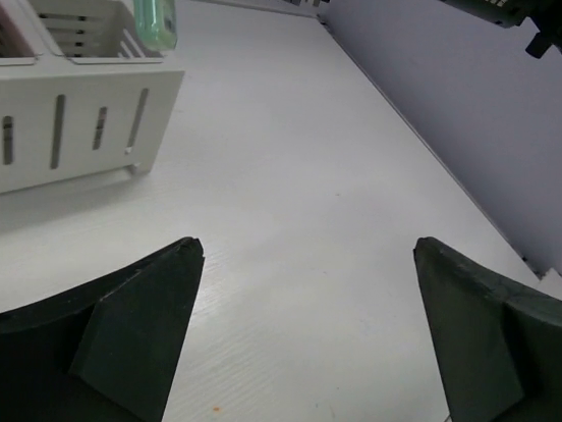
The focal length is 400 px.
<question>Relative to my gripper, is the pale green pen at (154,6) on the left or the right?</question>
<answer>Left.</answer>
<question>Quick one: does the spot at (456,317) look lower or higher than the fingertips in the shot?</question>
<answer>Lower.</answer>
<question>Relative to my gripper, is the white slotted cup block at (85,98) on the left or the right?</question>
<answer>Left.</answer>
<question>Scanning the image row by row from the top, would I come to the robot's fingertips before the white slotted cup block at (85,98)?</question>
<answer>No.</answer>
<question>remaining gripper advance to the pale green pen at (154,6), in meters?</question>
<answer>About 0.146 m.</answer>
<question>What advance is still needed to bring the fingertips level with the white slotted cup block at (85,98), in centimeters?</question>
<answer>About 15.5 cm.</answer>
